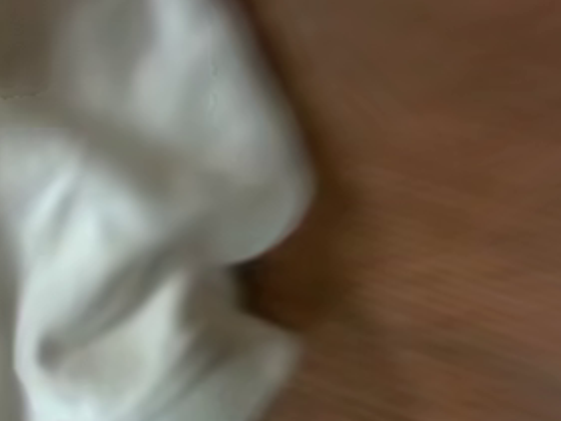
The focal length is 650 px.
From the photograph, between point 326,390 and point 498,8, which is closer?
point 498,8

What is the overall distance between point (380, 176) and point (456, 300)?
2.8 centimetres

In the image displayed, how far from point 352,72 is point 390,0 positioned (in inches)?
0.56

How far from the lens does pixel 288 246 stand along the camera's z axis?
13.6 cm

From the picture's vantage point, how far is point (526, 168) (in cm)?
12.3

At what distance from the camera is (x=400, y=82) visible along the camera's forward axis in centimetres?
12.5

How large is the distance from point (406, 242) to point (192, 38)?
5.7 cm

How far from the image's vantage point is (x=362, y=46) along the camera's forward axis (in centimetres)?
12.5

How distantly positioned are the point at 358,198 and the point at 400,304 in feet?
0.076

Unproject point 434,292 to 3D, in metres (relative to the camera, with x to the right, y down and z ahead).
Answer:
(0.030, 0.016, 0.131)

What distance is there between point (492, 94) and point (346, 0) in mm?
32

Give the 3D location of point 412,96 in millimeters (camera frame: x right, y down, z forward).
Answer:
(24, -21, 125)

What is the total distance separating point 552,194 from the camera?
12.3 cm

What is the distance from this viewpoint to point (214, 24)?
124 mm

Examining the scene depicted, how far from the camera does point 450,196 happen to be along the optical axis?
12.7 cm

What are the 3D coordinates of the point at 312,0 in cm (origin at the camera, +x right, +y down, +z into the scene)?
(0.6, -4.0, 12.5)

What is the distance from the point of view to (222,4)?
0.126 metres

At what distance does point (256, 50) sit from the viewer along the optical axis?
0.425ft
